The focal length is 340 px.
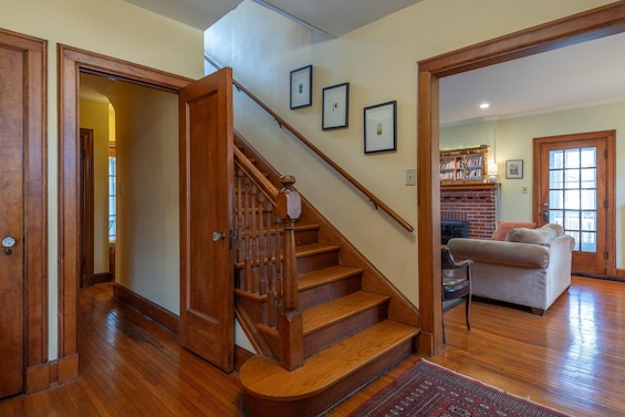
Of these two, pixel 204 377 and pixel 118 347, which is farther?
pixel 118 347

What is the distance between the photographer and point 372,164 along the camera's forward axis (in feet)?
9.32

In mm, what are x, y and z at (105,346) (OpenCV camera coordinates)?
(-1623, 1086, 2803)

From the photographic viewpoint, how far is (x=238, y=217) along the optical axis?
2.35 meters

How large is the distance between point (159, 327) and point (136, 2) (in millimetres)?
2652

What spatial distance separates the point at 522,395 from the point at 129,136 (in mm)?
4140

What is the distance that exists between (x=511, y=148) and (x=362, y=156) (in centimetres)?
440

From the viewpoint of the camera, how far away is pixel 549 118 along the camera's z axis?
5.53m

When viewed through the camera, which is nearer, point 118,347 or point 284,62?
point 118,347

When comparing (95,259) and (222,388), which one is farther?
(95,259)

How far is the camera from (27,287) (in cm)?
215

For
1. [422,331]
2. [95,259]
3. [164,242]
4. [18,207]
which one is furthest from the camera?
[95,259]

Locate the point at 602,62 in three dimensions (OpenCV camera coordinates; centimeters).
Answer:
(319, -161, 355)

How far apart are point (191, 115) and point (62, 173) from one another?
0.91 m

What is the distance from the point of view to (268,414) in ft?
5.91

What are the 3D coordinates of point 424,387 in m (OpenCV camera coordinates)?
(0.68, 1.09, 2.08)

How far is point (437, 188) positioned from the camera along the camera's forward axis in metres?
2.49

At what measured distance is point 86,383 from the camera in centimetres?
227

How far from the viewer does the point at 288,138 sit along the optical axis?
3.65 meters

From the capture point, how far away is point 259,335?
2224 millimetres

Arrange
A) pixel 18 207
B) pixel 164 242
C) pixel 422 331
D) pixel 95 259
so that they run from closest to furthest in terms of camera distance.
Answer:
pixel 18 207, pixel 422 331, pixel 164 242, pixel 95 259

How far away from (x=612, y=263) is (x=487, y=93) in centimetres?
322

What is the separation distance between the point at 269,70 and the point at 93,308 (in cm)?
322
